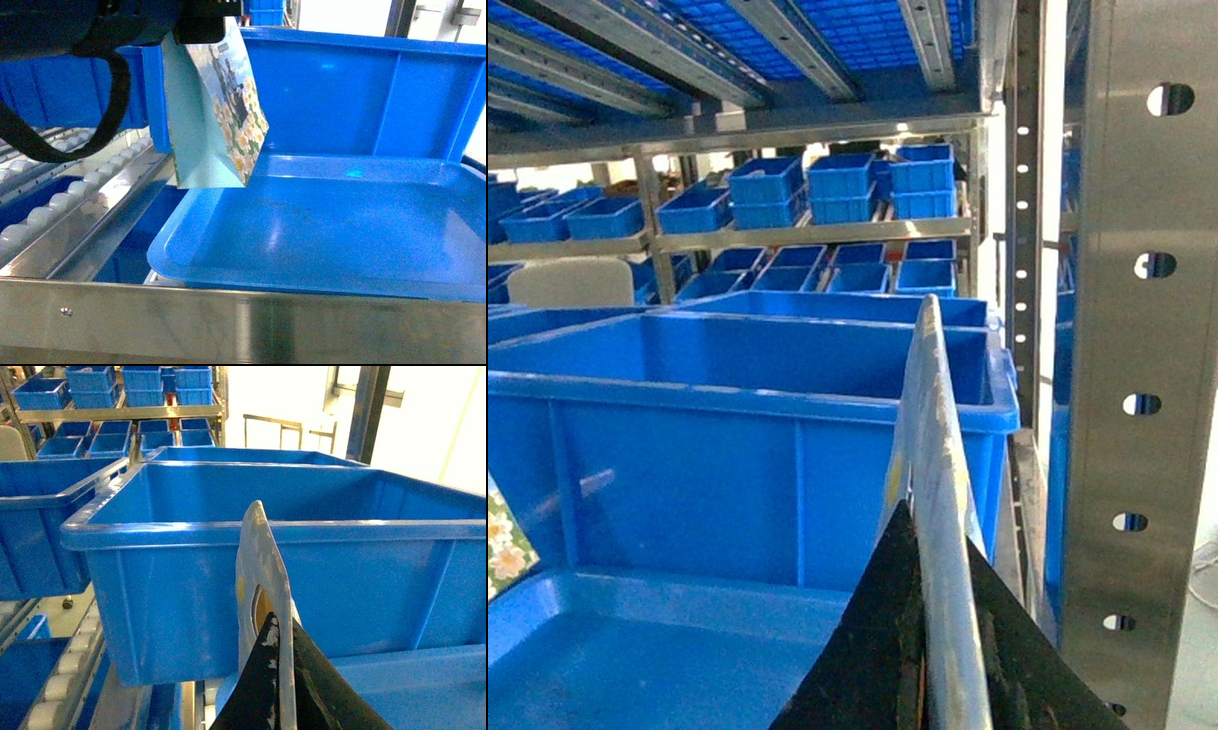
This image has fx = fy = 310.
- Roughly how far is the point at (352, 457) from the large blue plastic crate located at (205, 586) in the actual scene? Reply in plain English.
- Approximately 66.8 centimetres.
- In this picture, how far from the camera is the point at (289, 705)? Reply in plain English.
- It's roughly 6.9 centimetres from the lens.
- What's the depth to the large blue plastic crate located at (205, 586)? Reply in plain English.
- It's roughly 26.4 centimetres from the lens.
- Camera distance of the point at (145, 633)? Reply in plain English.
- About 27.6 centimetres from the camera.
